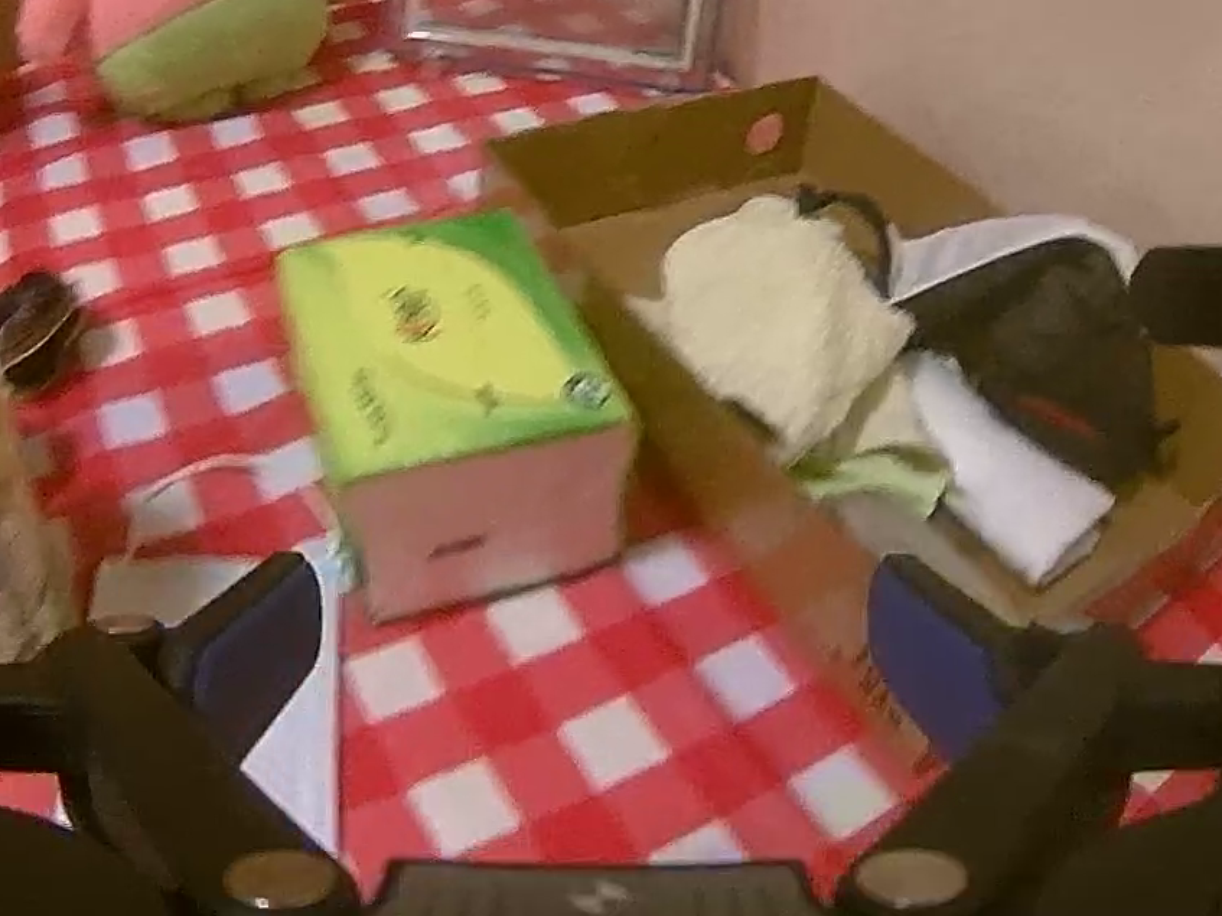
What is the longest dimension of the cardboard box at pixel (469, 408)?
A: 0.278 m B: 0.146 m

B

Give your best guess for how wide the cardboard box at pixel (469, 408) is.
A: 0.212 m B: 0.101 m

B

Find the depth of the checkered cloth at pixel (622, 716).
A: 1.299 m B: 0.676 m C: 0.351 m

C

